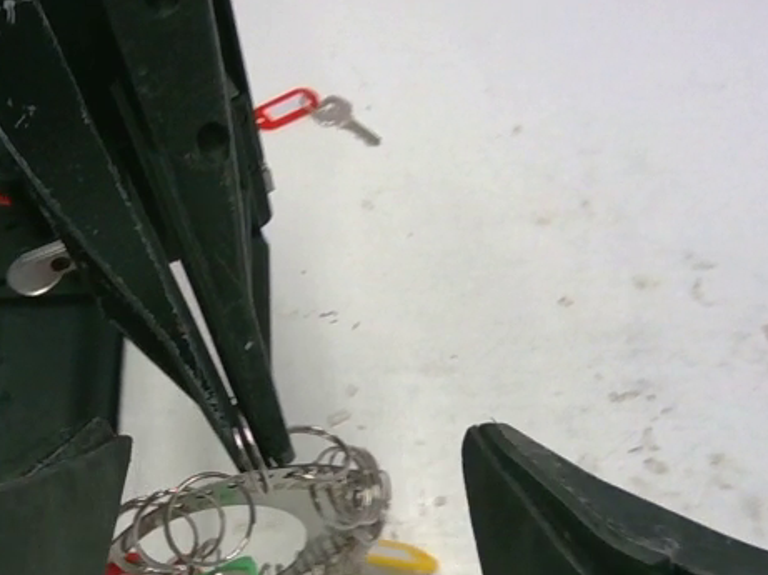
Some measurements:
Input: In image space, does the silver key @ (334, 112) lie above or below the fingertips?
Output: In the shot, the silver key @ (334, 112) is above the fingertips.
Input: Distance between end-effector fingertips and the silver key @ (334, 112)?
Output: It measures 37.1 centimetres.
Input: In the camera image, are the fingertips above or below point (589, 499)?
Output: The fingertips appear above point (589, 499) in the camera image.
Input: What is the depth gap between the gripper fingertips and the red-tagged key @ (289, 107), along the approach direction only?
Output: Approx. 34.9 centimetres.
